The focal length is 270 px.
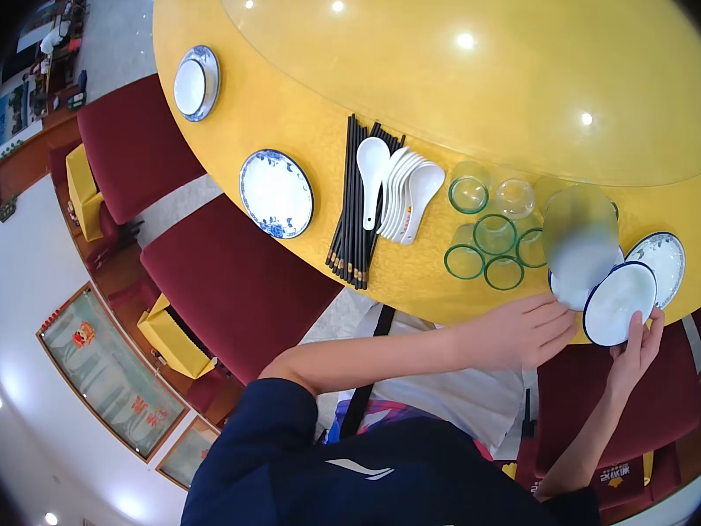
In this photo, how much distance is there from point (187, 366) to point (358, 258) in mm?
2495

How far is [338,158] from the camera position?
372mm

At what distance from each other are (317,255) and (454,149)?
0.302 meters

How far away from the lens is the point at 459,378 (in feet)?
1.508

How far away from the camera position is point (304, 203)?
440 millimetres

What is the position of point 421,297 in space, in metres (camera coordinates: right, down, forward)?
(0.119, 0.057, 0.442)

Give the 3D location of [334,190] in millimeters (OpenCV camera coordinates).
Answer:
(-26, -112, 406)

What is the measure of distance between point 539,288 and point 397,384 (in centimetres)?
31.0

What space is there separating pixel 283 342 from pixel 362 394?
0.783ft

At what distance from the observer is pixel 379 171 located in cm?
33.7

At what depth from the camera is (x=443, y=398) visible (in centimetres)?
44.1

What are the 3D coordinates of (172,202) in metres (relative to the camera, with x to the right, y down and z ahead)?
(-1.539, -0.529, 1.918)

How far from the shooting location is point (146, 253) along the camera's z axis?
0.456 metres

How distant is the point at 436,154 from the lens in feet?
1.010

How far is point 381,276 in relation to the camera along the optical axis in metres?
0.456

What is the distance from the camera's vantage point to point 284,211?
18.14 inches
